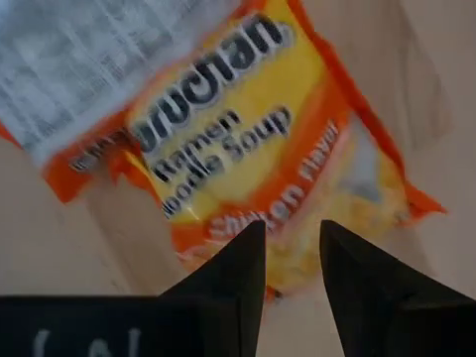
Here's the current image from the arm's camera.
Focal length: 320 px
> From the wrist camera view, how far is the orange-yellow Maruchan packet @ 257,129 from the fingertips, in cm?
4.0
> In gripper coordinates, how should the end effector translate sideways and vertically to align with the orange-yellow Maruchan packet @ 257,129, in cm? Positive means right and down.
(-1.4, -3.4)
